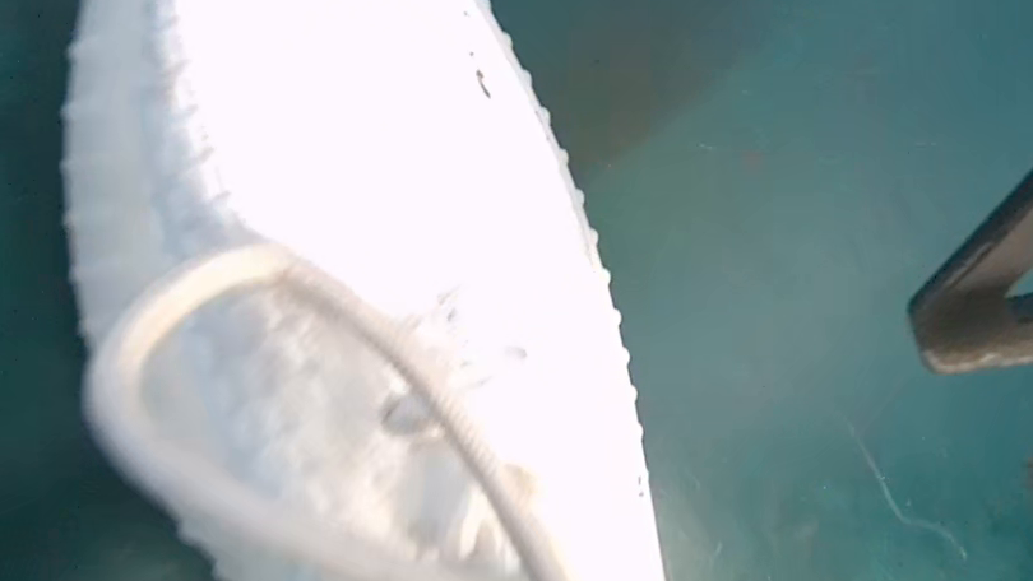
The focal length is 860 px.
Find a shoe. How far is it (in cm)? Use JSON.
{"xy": [360, 391], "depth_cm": 12.4}
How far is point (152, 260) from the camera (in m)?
0.123
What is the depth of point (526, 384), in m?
0.146
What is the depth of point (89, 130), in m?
0.127
